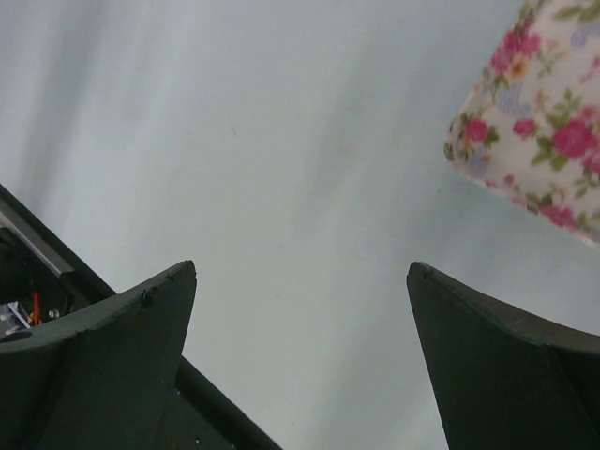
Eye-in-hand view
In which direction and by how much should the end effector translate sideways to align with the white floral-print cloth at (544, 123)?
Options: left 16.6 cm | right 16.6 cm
right 16.6 cm
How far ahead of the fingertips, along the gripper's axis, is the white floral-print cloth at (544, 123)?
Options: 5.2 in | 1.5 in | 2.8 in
5.2 in
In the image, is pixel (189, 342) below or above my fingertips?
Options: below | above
below
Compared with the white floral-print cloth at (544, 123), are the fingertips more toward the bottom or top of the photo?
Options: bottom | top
bottom
